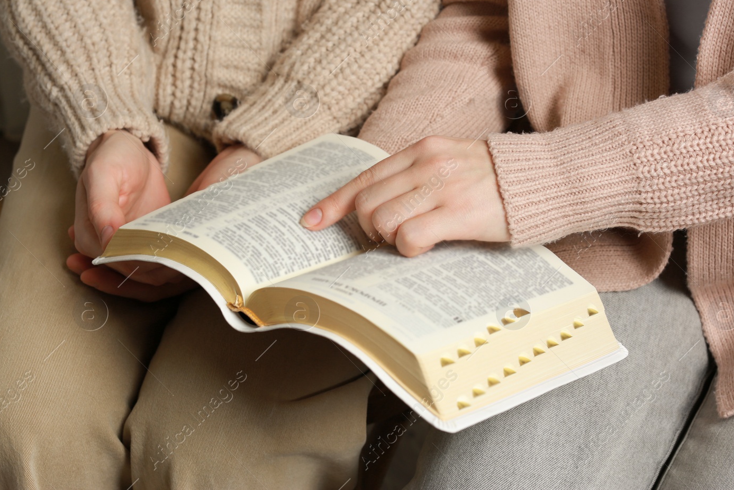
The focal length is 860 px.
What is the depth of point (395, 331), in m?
0.40
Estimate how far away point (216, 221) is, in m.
0.48
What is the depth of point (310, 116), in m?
0.62
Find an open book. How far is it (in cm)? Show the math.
Pixel: (378, 292)
Opposite edges: (145, 215), (619, 359)
Apparent size = sqrt((619 - 145)**2 + (359 - 215)**2) = 495 px
True size ~ 26.0 cm
Distance from the camera = focal length * true size / apparent size = 860 * 26.0 / 495 = 45.2 cm
